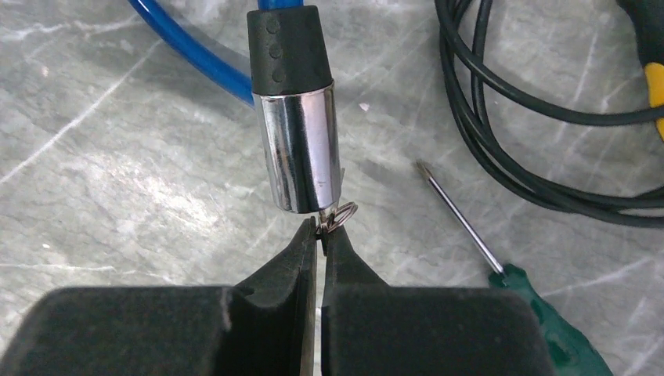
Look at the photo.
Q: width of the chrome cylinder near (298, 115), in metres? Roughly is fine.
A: Approximately 0.02 m.
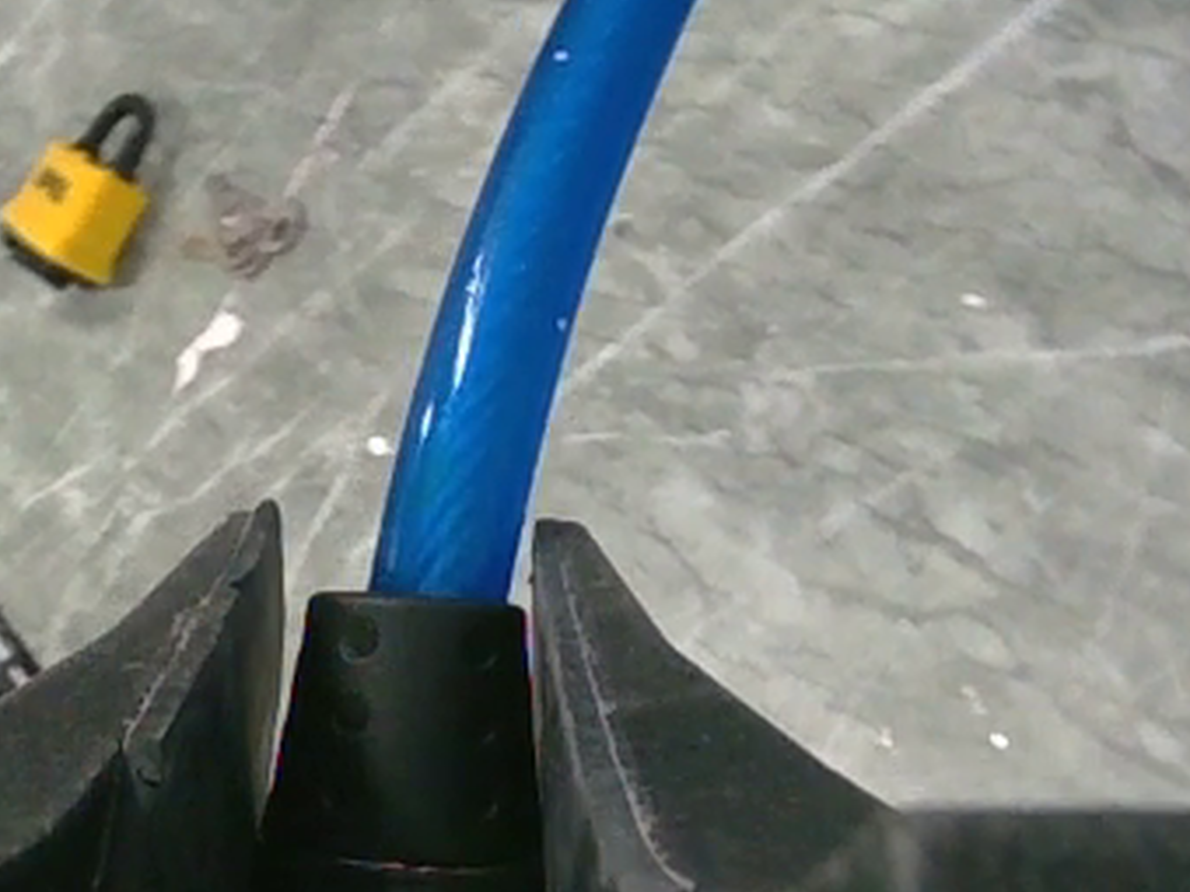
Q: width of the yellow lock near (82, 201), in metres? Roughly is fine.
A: Approximately 0.04 m.
